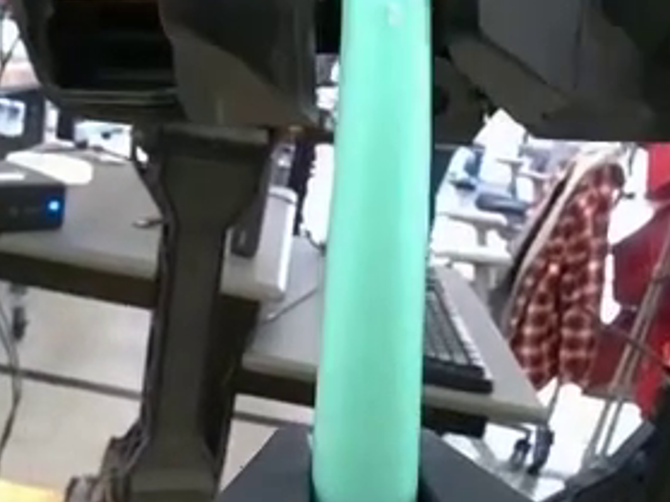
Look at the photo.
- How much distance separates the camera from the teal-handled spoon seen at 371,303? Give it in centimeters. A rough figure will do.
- 9 centimeters
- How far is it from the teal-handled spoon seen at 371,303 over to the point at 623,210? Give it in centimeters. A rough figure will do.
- 278 centimeters
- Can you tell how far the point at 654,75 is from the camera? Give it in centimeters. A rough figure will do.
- 14 centimeters
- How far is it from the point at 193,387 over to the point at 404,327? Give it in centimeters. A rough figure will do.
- 48 centimeters
